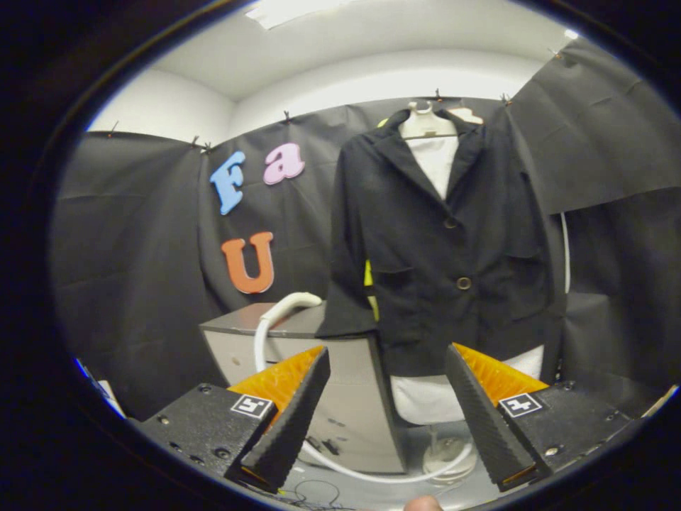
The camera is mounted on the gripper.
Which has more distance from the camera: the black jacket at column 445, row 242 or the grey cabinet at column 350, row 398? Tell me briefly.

the grey cabinet

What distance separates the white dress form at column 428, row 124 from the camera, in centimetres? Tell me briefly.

Depth: 42.0 centimetres.

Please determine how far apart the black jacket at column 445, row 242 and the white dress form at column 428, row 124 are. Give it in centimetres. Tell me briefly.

About 33.3 centimetres, straight-line.

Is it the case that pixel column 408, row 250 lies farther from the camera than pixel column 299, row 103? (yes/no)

No

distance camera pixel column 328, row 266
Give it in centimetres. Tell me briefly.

Estimated at 93.5 centimetres.

